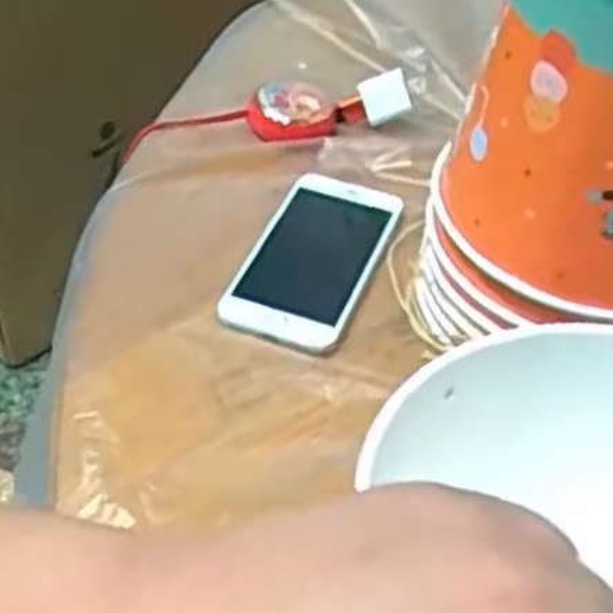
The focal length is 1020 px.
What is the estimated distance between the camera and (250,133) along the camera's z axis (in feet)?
2.106

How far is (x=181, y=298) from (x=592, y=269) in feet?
0.681

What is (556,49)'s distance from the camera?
41.6 centimetres

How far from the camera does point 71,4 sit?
1.247m

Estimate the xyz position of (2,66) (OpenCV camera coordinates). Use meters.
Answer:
(-0.384, -0.302, 1.305)

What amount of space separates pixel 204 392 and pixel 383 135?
23.6 cm

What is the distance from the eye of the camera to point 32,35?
128.4 cm

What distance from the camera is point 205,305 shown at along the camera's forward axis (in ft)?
1.759

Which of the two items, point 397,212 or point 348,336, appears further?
point 397,212

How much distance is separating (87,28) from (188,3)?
0.136m

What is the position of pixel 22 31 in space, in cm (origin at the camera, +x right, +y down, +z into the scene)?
(-34.8, -33.7, 127.3)

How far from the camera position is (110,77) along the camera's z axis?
1385mm

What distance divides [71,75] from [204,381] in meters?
0.965

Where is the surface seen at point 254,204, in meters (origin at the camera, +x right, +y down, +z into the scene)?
(-0.031, -0.059, 0.601)

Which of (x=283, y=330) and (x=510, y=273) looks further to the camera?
(x=283, y=330)

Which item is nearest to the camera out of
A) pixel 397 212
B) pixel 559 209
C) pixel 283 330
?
pixel 559 209

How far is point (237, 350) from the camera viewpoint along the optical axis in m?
0.505

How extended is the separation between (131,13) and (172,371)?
36.24 inches

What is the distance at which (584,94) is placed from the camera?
0.408 m

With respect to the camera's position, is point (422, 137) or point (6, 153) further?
point (6, 153)

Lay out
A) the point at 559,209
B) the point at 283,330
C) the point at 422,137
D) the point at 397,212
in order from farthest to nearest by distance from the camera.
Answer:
the point at 422,137 → the point at 397,212 → the point at 283,330 → the point at 559,209

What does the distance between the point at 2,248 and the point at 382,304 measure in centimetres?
116.1

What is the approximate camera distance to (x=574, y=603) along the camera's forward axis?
0.696 feet
